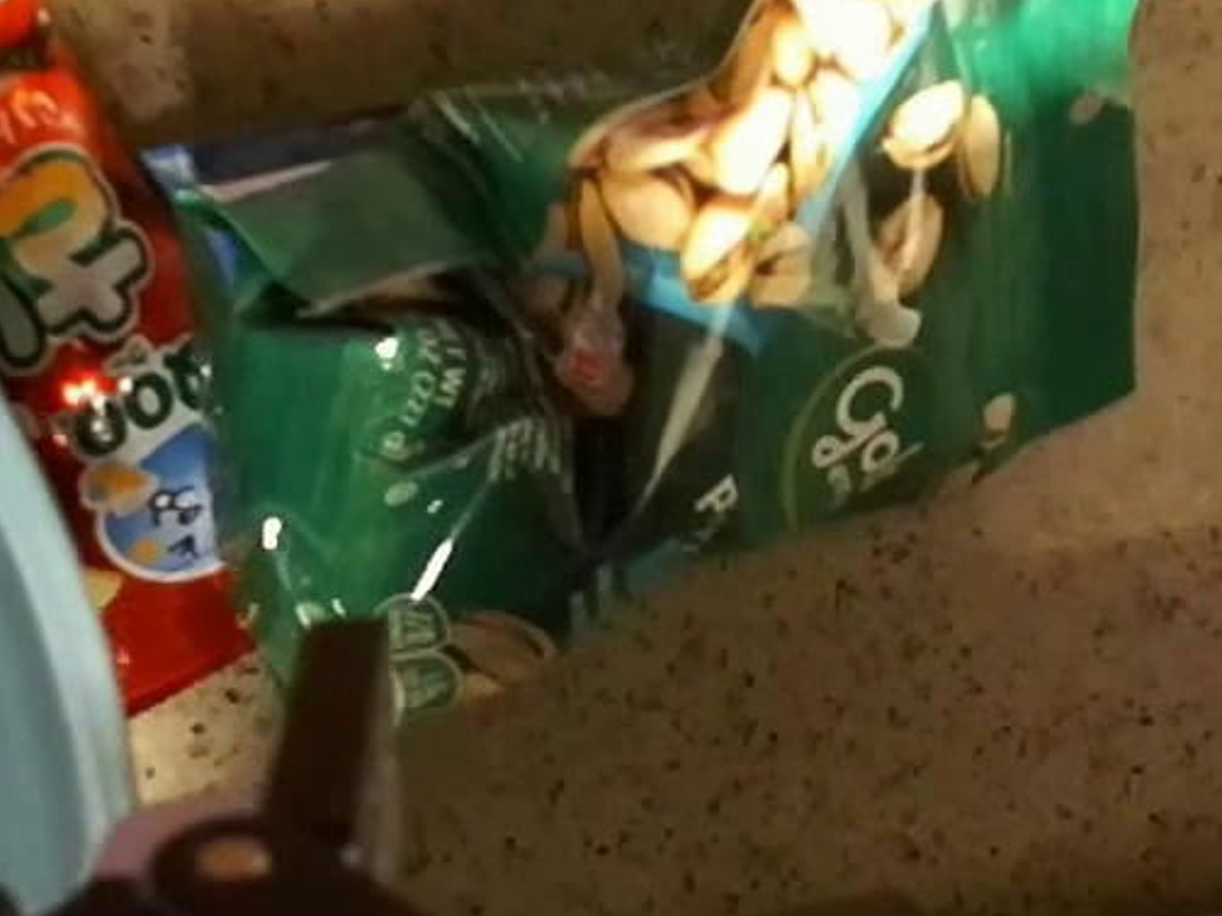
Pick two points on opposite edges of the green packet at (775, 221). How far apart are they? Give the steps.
Real size: about 18.6 cm
Opposite edges: (219, 474), (1126, 63)
Apparent size = sqrt((1126 - 219)^2 + (474 - 63)^2) = 996 px
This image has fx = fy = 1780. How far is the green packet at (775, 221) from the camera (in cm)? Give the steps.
Distance = focal length * real size / apparent size = 1780 * 18.6 / 996 = 33.2 cm
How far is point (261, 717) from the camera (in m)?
0.330
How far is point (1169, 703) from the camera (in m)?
0.407
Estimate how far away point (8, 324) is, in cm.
28.7
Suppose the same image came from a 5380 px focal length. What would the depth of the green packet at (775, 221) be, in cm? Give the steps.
Distance = focal length * real size / apparent size = 5380 * 18.6 / 996 = 100.5 cm
